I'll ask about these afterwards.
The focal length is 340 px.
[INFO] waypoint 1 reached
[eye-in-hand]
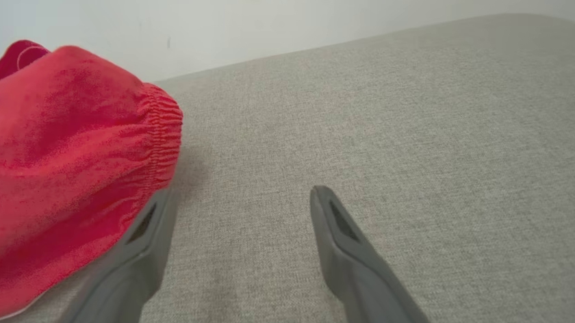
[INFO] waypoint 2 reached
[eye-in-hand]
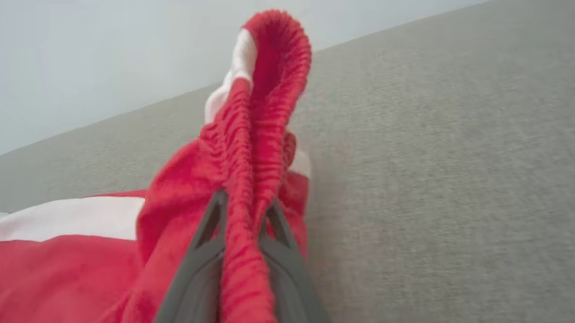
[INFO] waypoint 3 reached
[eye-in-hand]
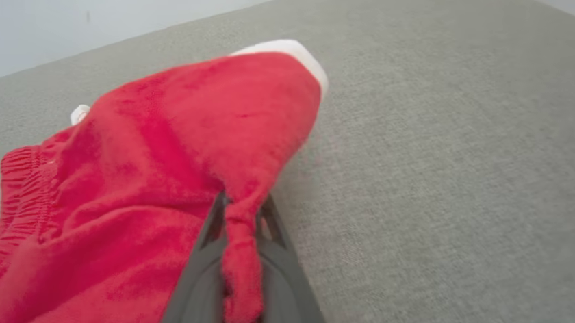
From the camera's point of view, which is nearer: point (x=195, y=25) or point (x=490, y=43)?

point (x=490, y=43)

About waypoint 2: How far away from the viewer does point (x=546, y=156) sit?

about 163 millimeters

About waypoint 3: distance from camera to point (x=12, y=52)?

about 519 millimeters

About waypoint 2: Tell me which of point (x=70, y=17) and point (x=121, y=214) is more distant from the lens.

point (x=70, y=17)

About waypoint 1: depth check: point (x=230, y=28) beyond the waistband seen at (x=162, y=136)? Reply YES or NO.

YES

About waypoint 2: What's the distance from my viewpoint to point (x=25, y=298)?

about 179 millimeters

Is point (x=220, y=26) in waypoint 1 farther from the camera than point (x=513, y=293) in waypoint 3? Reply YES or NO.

YES

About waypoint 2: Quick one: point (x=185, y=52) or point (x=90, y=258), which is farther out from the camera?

point (x=185, y=52)

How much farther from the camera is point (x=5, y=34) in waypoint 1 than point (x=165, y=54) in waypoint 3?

199 millimeters

